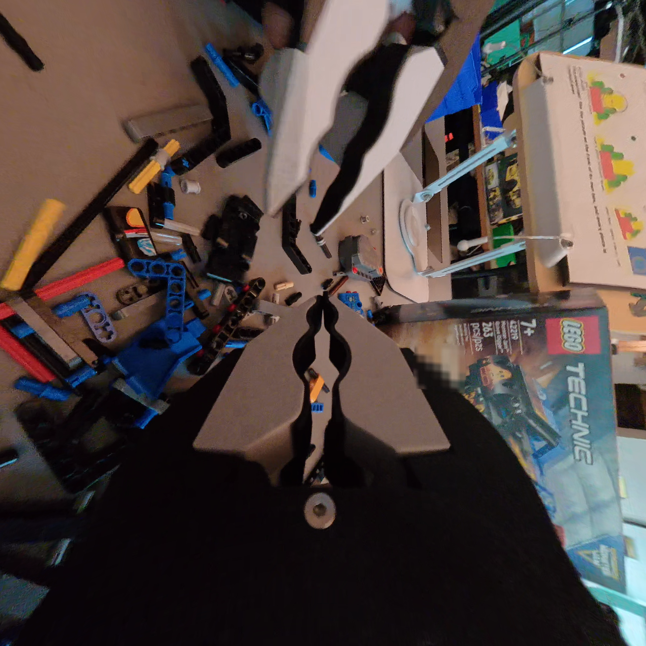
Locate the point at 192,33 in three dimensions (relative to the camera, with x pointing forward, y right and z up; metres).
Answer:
(0.165, -0.079, 0.176)

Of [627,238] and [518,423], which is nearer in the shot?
[518,423]

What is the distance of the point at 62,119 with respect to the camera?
11.5cm

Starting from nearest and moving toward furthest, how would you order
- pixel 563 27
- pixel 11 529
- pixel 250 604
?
1. pixel 250 604
2. pixel 11 529
3. pixel 563 27

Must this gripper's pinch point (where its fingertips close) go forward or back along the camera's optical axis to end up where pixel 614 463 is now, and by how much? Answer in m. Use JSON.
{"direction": "forward", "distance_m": 0.061}

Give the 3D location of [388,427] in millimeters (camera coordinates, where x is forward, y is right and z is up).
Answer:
(69, 17, -27)

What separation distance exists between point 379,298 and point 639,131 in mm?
347

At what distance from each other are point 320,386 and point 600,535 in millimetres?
273

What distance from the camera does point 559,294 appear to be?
9.53 inches

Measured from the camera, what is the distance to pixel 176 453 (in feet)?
0.204

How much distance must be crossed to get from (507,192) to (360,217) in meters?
1.879

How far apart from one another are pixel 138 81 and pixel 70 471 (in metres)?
0.185

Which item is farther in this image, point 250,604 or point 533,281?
point 533,281

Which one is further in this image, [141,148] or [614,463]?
[614,463]

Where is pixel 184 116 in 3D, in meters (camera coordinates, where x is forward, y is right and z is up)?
(0.150, -0.077, 0.114)

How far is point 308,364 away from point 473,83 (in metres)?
0.587

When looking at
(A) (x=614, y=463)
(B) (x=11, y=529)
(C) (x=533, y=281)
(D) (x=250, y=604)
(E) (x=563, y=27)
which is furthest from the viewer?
(E) (x=563, y=27)

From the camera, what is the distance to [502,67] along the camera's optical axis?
1.876 m

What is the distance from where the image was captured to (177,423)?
6.9 centimetres

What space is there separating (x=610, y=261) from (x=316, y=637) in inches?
15.11

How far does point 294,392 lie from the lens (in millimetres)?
78

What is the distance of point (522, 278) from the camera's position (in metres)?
1.258

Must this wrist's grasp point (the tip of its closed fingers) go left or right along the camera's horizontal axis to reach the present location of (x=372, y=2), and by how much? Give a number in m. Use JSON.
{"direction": "right", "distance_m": 0.018}

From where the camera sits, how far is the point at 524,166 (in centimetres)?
29.9

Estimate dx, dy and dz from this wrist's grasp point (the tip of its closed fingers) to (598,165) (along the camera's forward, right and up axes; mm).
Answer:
(140, 297, 155)

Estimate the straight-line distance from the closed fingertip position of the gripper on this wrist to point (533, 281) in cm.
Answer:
25.1

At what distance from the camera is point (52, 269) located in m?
0.110
